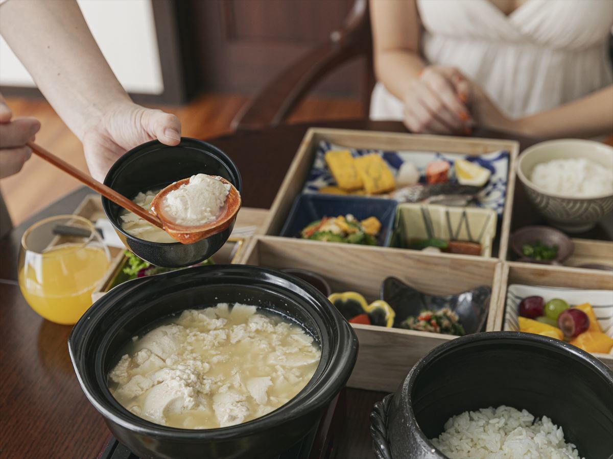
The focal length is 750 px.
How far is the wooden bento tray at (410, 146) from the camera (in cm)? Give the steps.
Endpoints: (283, 177), (513, 200)
True span: about 30.0 cm
Apparent span = sqrt((513 - 283)^2 + (200 - 177)^2) = 231 px
Distance = focal length * true span / apparent span = 750 * 30.0 / 231 = 97.4 cm
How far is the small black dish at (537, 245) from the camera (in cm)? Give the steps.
Endpoints: (509, 242), (574, 247)
True span: about 7.0 cm
Apparent span = sqrt((574 - 509)^2 + (247 - 242)^2) = 65 px
Distance = focal length * true span / apparent span = 750 * 7.0 / 65 = 80.8 cm
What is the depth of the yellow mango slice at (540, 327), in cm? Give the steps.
Endpoints: (517, 323), (563, 334)
True span: about 4.2 cm
Apparent span = sqrt((563 - 517)^2 + (334 - 323)^2) = 47 px
Distance = focal length * true span / apparent span = 750 * 4.2 / 47 = 67.0 cm
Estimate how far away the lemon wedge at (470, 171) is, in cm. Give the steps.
Endpoints: (453, 165), (489, 178)
True span: about 4.7 cm
Apparent span = sqrt((489 - 453)^2 + (178 - 165)^2) = 38 px
Distance = focal length * true span / apparent span = 750 * 4.7 / 38 = 92.8 cm
